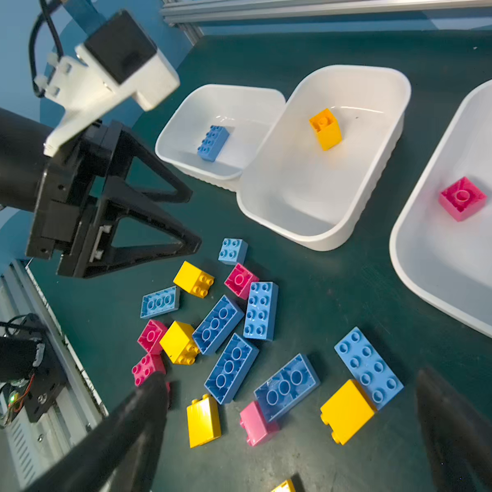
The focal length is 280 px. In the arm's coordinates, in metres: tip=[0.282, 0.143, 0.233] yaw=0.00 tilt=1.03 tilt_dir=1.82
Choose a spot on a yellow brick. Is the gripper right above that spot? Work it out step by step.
Yellow brick: pixel (349, 408)
Going straight down, the gripper lands at: (361, 388)
Error right in the image ≈ -0.012 m
Error up in the image ≈ -0.015 m
Image right, in the arm's axes = (cos(yaw), sin(yaw)) = (cos(0.00), sin(0.00)) = (1.000, 0.000)
Image up, in the arm's axes = (-sin(yaw), cos(yaw)) = (0.000, 1.000)
Move = error right × image right + error up × image up = -0.012 × (1.000, 0.000) + (-0.015) × (0.000, 1.000) = (-0.012, -0.015) m
New position = tip + move = (0.282, 0.143) + (-0.012, -0.015) = (0.270, 0.128) m
Length of the move = √((-0.012)² + (-0.015)²) = 0.019 m
Lined up (within 0.02 m)? 0.019 < 0.02, so yes
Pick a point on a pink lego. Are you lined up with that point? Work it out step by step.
Pink lego: pixel (461, 199)
Going straight down, the gripper lands at: (361, 388)
Error right in the image ≈ 0.131 m
Error up in the image ≈ 0.171 m
Image right, in the arm's axes = (cos(yaw), sin(yaw)) = (cos(0.00), sin(0.00)) = (1.000, 0.000)
Image up, in the arm's axes = (-sin(yaw), cos(yaw)) = (0.000, 1.000)
Move = error right × image right + error up × image up = 0.131 × (1.000, 0.000) + 0.171 × (0.000, 1.000) = (0.131, 0.171) m
New position = tip + move = (0.282, 0.143) + (0.131, 0.171) = (0.413, 0.314) m
Length of the move = √(0.131² + 0.171²) = 0.215 m
Lined up (within 0.02 m)? 0.215 ≥ 0.02, so no
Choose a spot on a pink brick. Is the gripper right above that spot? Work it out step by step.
Pink brick: pixel (155, 329)
Going straight down, the gripper lands at: (361, 388)
Error right in the image ≈ -0.282 m
Error up in the image ≈ 0.072 m
Image right, in the arm's axes = (cos(yaw), sin(yaw)) = (cos(0.00), sin(0.00)) = (1.000, 0.000)
Image up, in the arm's axes = (-sin(yaw), cos(yaw)) = (0.000, 1.000)
Move = error right × image right + error up × image up = -0.282 × (1.000, 0.000) + 0.072 × (0.000, 1.000) = (-0.282, 0.072) m
New position = tip + move = (0.282, 0.143) + (-0.282, 0.072) = (0.000, 0.215) m
Length of the move = √((-0.282)² + 0.072²) = 0.291 m
Lined up (within 0.02 m)? 0.291 ≥ 0.02, so no
